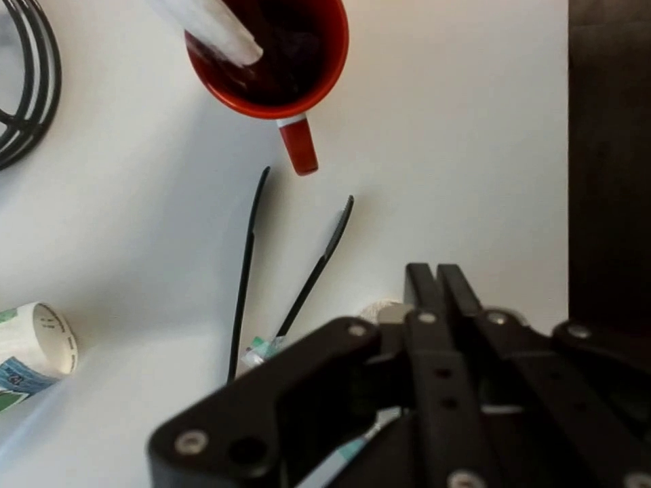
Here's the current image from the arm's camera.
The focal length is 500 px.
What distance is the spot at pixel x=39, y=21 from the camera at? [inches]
It's 13.8 inches away.
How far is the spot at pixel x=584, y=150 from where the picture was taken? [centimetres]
Depth: 129.6 centimetres.
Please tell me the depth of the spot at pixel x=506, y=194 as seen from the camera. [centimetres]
It's roughly 41.0 centimetres from the lens.
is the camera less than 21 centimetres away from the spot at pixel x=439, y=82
No
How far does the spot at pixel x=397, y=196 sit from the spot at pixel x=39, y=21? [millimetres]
I get 285 millimetres.
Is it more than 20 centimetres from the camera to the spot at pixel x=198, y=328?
Yes
